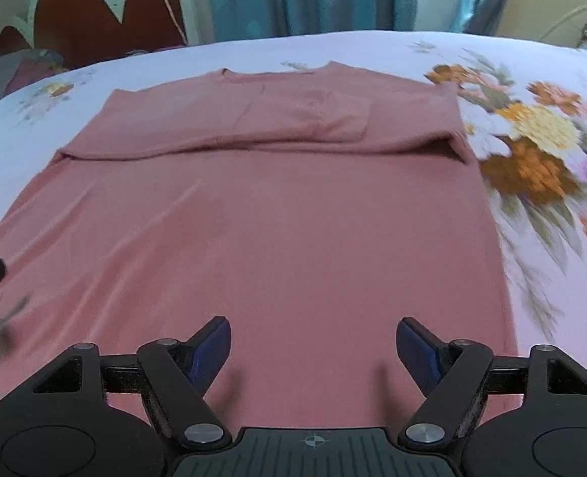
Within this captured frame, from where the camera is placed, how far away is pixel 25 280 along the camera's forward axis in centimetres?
27.9

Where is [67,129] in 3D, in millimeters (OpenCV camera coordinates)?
(-377, -177, 524)

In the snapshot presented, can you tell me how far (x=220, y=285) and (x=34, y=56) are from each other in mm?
1946

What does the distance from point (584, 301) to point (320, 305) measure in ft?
0.66

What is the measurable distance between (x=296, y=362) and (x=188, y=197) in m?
0.19

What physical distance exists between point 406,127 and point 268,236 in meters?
0.21

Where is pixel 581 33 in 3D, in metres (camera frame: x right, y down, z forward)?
(1.230, -0.886, 1.080)

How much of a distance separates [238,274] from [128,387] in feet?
0.60

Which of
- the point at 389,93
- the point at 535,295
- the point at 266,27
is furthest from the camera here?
the point at 266,27

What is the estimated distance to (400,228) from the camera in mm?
287

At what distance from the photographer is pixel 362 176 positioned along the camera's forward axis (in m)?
0.34

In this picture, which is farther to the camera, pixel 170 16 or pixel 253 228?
pixel 170 16

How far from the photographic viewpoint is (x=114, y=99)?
1.763 feet

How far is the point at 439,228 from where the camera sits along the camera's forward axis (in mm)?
283

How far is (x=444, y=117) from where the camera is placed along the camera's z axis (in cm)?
40.3

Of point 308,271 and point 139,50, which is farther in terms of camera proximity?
point 139,50

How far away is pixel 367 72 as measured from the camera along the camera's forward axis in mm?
516

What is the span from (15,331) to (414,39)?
0.74 metres

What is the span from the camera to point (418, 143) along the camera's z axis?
35.6cm

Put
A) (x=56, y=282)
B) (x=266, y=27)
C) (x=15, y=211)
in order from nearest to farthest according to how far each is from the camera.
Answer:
(x=56, y=282)
(x=15, y=211)
(x=266, y=27)

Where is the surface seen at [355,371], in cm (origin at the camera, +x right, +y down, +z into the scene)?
(3.5, 7.8, 20.9)

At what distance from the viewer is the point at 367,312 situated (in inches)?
9.36
